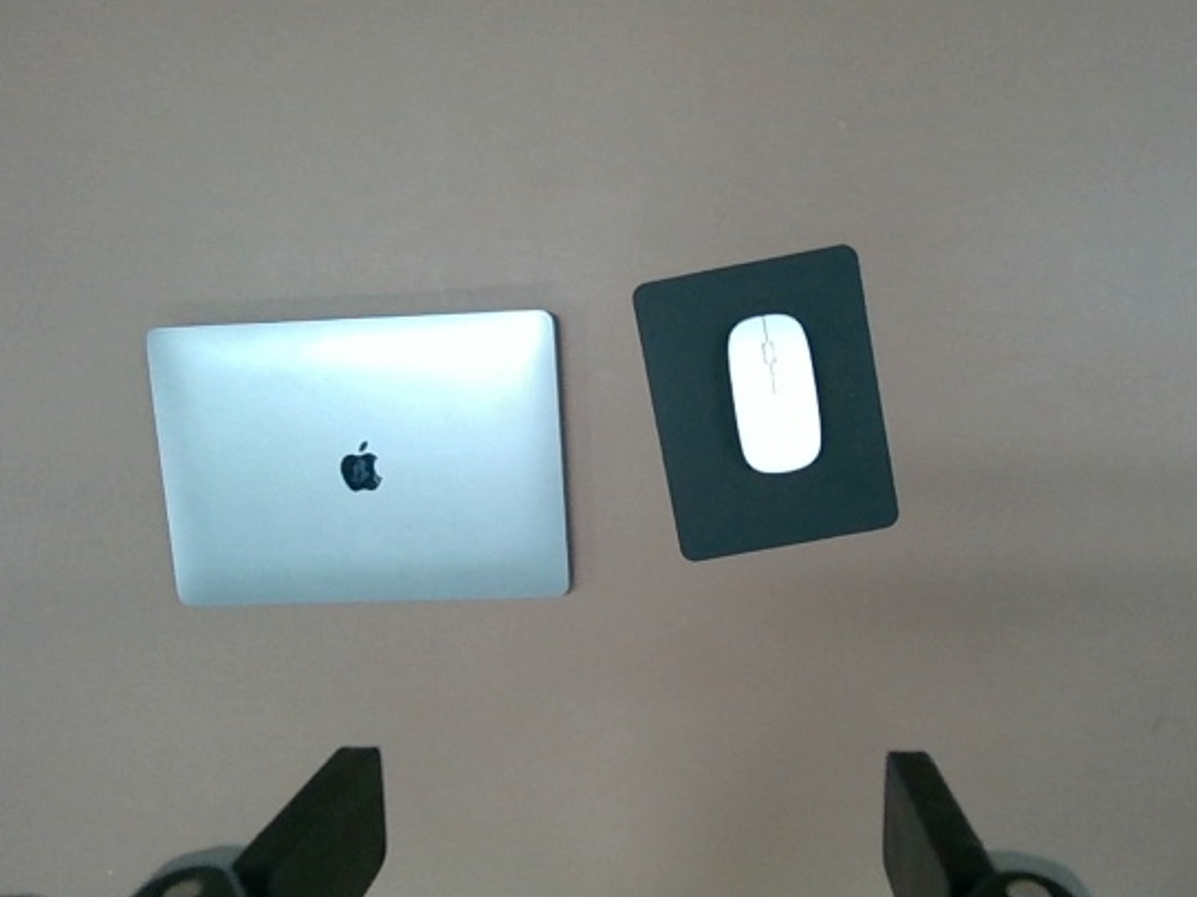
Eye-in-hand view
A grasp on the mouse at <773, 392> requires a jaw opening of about 0.057 m.
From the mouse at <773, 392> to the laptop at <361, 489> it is 0.311 m.
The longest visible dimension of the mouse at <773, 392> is 0.112 m.
